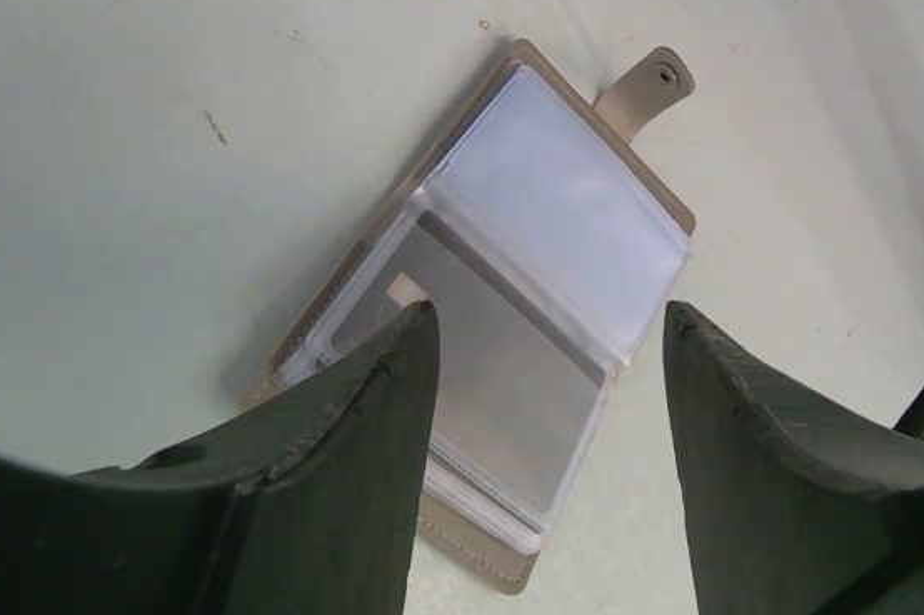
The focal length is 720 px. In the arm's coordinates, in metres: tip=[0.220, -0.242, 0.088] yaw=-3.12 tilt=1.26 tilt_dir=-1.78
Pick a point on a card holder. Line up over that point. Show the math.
Card holder: at (531, 229)
Spot straight below the gripper: (386, 360)
Gap right in the image ≈ 0.044 m
Gap up in the image ≈ 0.046 m
Image right, in the arm's axes = (cos(yaw), sin(yaw)) = (cos(-3.12), sin(-3.12)) = (-1.000, -0.022)
Image up, in the arm's axes = (-sin(yaw), cos(yaw)) = (0.022, -1.000)
Move = gap right · image right + gap up · image up = 0.044 · (-1.000, -0.022) + 0.046 · (0.022, -1.000) = (-0.043, -0.047) m
Target = tip + move = (0.220, -0.242) + (-0.043, -0.047) = (0.177, -0.289) m
Distance to move = √((-0.043)² + (-0.047)²) = 0.064 m
Lined up already (within 0.02 m)? 0.064 ≥ 0.02, so no
